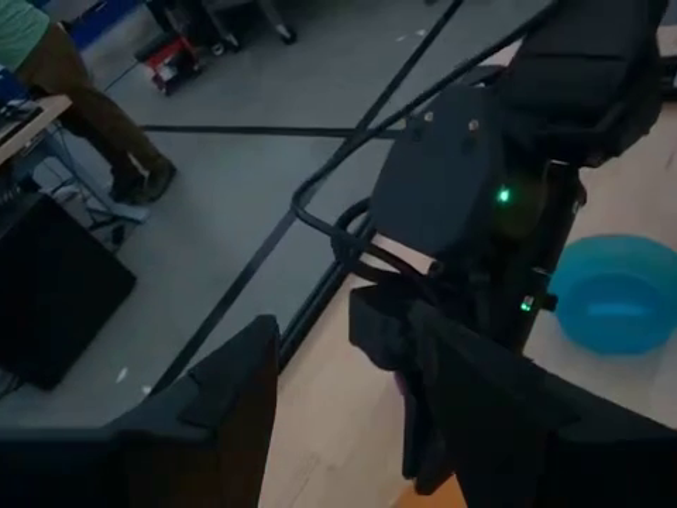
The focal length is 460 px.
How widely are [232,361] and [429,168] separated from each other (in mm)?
153

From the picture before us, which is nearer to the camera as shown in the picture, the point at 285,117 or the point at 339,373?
the point at 339,373

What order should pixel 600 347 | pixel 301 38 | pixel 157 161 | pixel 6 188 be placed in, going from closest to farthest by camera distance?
pixel 600 347
pixel 6 188
pixel 157 161
pixel 301 38

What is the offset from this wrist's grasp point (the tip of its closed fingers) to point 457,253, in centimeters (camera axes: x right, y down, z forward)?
(4.7, -2.0, 9.0)

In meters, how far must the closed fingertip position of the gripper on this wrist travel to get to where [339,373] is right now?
0.426

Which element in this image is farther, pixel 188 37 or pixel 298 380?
pixel 188 37

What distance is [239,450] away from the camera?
6.8 cm

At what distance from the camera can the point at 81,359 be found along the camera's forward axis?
186.1 cm

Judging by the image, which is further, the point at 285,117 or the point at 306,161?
the point at 285,117

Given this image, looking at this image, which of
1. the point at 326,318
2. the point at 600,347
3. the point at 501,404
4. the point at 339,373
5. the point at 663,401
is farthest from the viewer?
the point at 326,318

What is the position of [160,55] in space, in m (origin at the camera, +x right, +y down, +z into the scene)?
(-1.363, -1.510, 3.404)

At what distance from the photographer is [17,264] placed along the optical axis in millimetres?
1637

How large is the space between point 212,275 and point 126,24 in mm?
4212

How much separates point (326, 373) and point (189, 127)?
2.814 metres

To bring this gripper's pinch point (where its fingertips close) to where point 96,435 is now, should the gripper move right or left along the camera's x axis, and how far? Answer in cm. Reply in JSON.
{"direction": "left", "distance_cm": 2.3}

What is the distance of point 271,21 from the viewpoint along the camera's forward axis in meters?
3.235

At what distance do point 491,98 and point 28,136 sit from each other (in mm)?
2158

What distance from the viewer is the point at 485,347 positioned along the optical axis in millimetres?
88

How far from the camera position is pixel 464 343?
89 millimetres

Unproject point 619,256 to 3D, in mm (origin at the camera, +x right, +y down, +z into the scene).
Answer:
(280, 2, 468)

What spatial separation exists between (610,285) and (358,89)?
219.8 centimetres

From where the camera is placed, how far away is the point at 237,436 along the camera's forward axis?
0.218 ft

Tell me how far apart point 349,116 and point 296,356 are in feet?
6.373

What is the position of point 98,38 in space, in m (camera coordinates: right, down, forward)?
(-2.477, -2.213, 4.548)

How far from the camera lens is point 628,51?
21.7 centimetres

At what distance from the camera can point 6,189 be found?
1934 millimetres

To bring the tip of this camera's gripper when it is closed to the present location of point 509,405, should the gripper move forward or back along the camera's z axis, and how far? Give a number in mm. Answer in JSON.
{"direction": "back", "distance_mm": 40}
